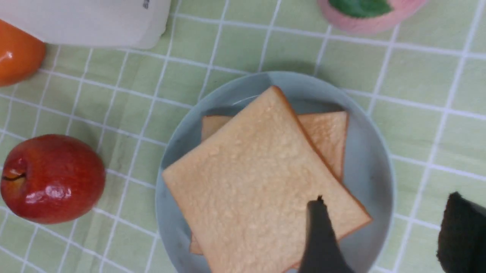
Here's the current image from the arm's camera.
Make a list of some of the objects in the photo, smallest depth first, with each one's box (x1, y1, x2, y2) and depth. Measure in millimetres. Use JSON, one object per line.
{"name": "pink peach", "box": [317, 0, 427, 34], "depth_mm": 227}
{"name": "gray plate", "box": [156, 72, 396, 273], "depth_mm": 246}
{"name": "bread slice", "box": [189, 111, 348, 254], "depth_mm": 247}
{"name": "bread slice", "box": [162, 86, 371, 273], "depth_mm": 249}
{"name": "red apple", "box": [0, 135, 106, 224], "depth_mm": 278}
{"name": "white plastic container", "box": [0, 0, 170, 49], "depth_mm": 283}
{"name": "orange fruit", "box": [0, 20, 46, 87], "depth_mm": 357}

